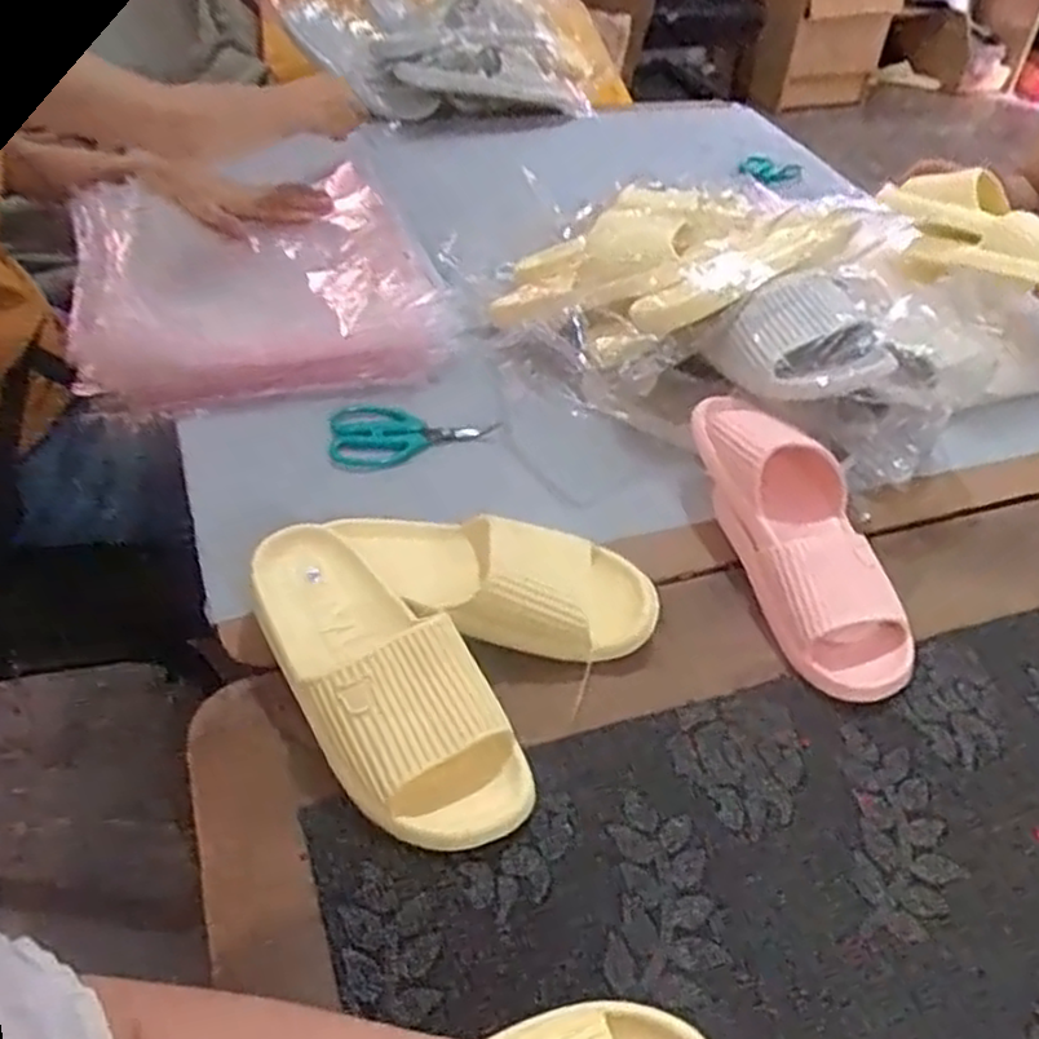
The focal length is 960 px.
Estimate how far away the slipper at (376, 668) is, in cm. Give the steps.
Opposite edges: (296, 524), (477, 848)
Physical size across the line of sight ≈ 24.2 cm
Size in pixels = √((477 - 296)² + (848 - 524)²) = 371 px
Depth = focal length × physical size / size in pixels = 960 × 24.2 / 371 = 62.6 cm
